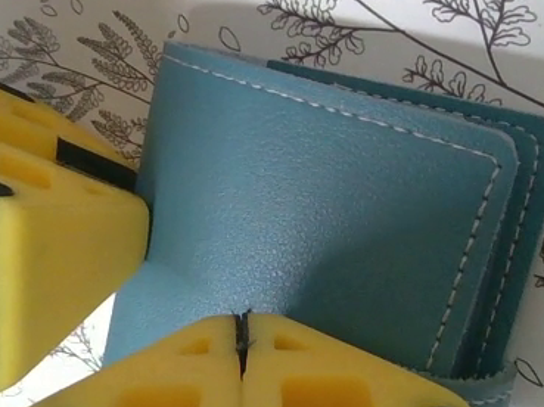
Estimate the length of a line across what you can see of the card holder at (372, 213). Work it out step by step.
Physical size ≈ 7.1 cm
Opposite edges: (150, 203), (526, 273)
Size in the image = √((526 - 150)² + (273 - 203)²) = 382 px
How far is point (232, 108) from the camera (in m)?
0.106
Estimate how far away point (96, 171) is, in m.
0.129
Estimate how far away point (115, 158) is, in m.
0.134
